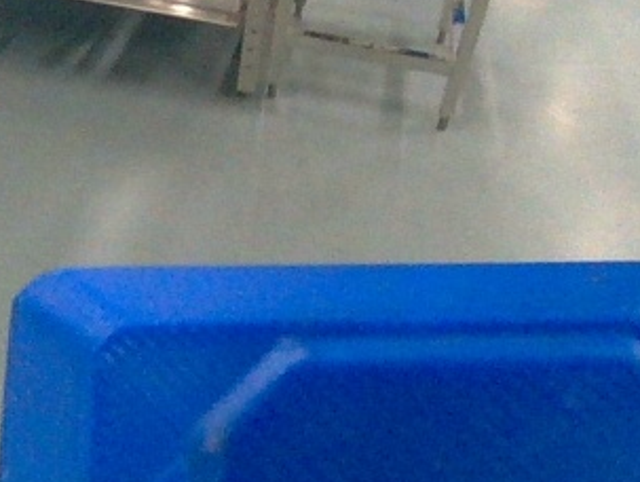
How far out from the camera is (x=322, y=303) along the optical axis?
0.076m

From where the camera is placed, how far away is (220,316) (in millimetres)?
73

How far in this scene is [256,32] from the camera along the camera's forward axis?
85.11 inches

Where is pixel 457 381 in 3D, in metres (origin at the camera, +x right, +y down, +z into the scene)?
(0.009, 0.009, 0.057)

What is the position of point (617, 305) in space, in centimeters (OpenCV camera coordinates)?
(2.6, 0.6, 7.8)

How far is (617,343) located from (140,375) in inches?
1.45

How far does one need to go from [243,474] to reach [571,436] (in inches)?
0.88

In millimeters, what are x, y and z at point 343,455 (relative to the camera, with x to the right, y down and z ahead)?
(1, 14, 55)

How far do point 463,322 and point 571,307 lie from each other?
11mm

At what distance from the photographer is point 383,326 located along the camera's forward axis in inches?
2.91

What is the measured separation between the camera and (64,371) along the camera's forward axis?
72mm

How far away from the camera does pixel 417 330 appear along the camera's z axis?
0.071 metres

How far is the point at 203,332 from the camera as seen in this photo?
0.072 meters

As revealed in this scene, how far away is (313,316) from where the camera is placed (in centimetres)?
7.4

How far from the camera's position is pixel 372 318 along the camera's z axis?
0.075 metres
